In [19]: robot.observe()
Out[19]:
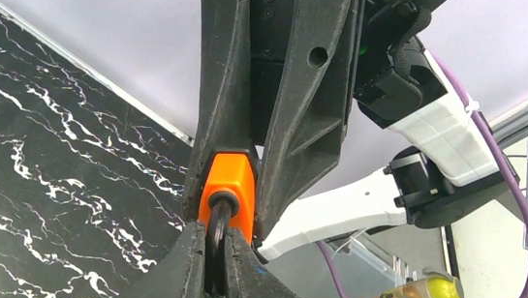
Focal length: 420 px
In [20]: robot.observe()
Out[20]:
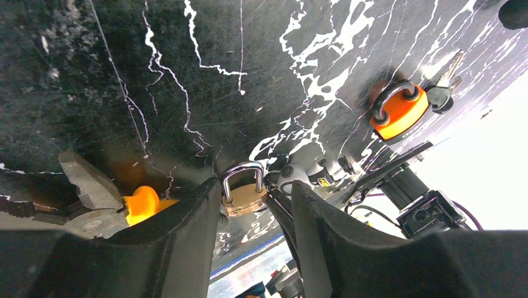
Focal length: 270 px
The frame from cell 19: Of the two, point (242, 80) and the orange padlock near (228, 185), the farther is point (242, 80).
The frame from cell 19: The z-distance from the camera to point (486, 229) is 113.7 inches.
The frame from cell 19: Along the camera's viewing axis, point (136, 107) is 30.4 inches out.
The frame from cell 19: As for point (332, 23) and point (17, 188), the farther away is point (17, 188).
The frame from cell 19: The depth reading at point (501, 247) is 106.7 inches.
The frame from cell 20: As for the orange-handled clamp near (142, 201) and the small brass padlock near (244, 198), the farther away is the small brass padlock.
